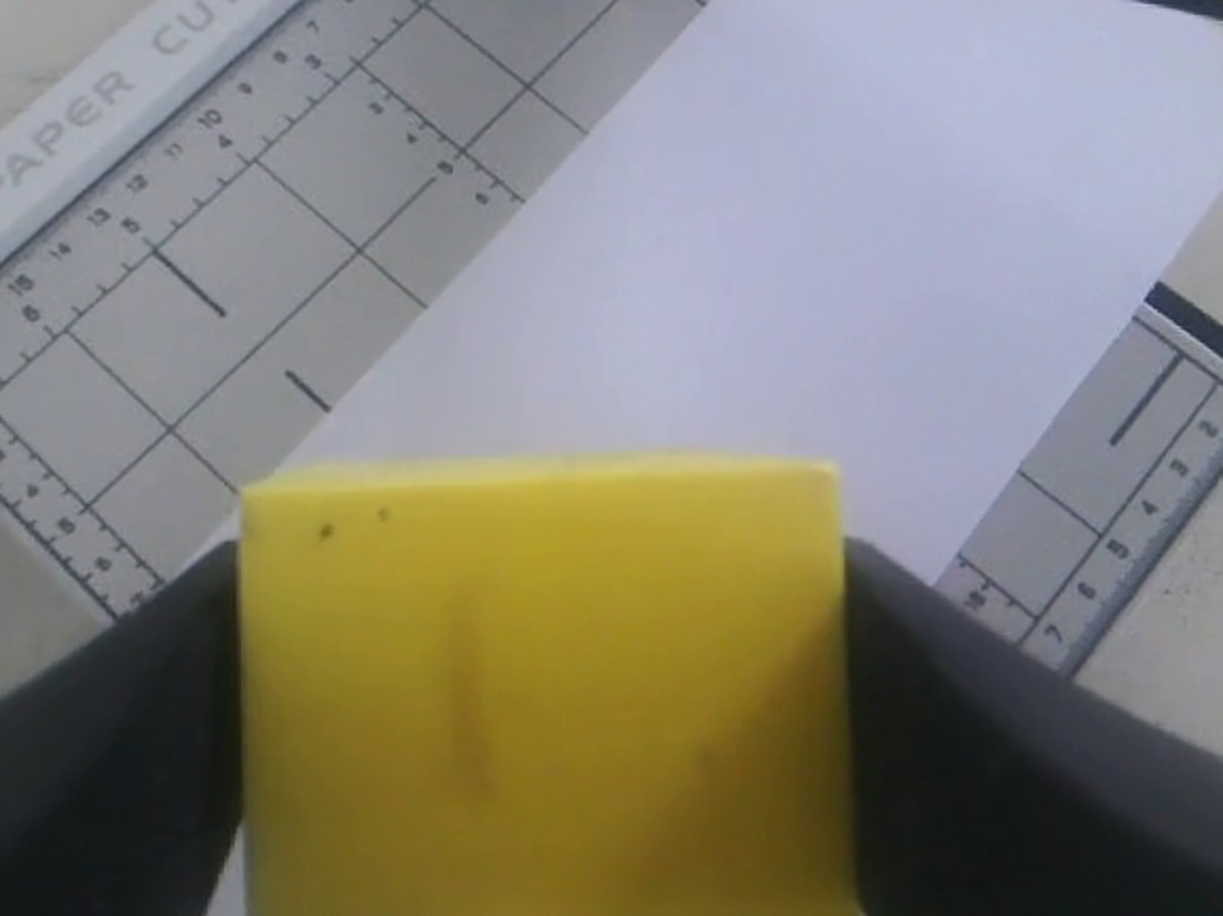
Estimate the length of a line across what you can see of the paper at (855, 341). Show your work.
Actual size: about 10.8 cm
Opposite edges: (614, 115), (1006, 482)
Size in pixels = sqrt((1006 - 614)^2 + (482 - 115)^2) = 537 px
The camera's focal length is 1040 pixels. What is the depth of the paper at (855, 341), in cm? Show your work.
Distance = focal length * actual size / size in pixels = 1040 * 10.8 / 537 = 20.9 cm
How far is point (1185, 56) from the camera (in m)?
0.227
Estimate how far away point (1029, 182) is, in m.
0.216
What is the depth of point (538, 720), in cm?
10.4
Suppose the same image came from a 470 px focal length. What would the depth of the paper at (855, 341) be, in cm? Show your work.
Distance = focal length * actual size / size in pixels = 470 * 10.8 / 537 = 9.5 cm
